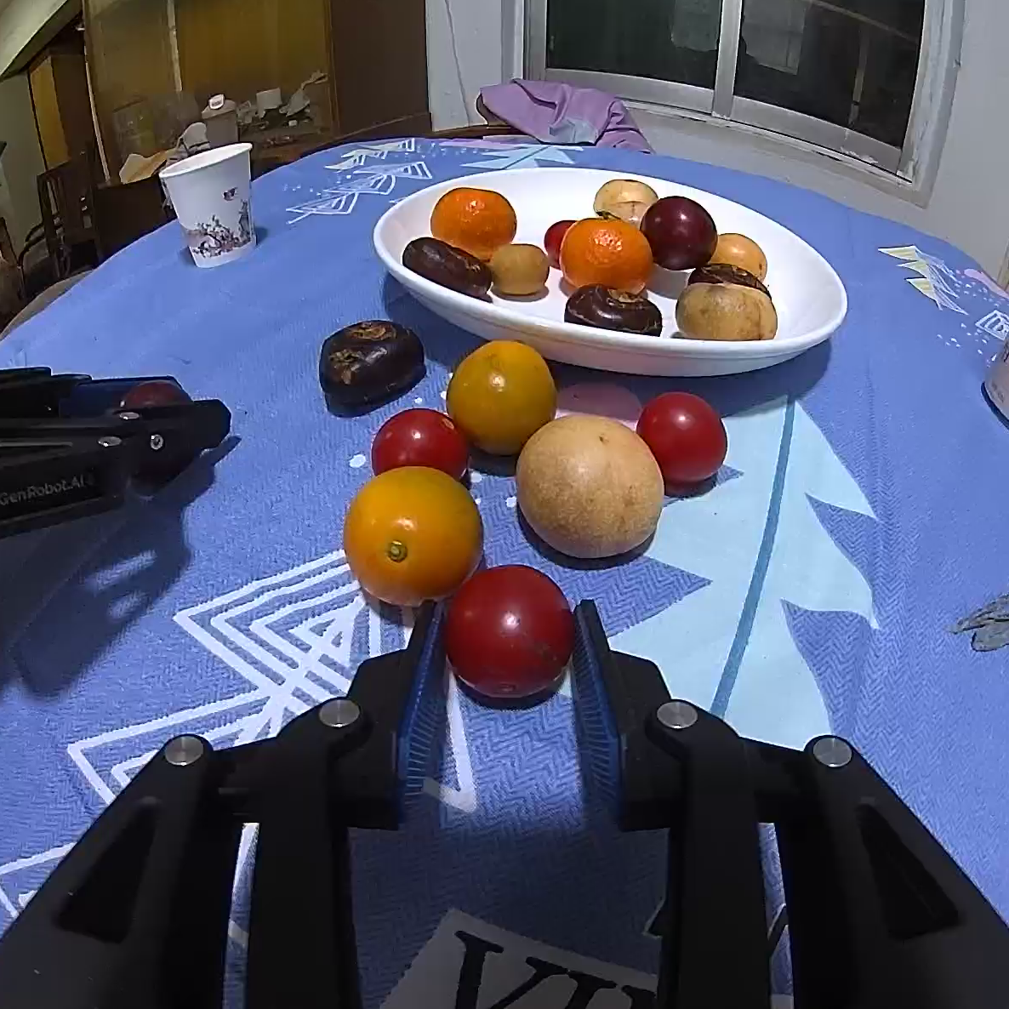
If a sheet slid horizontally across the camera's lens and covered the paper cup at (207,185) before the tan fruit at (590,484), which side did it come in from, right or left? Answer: left
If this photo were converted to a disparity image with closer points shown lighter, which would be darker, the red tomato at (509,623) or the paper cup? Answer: the paper cup
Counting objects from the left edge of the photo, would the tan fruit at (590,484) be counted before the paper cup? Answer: no
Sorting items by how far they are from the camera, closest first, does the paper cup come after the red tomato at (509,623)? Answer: yes
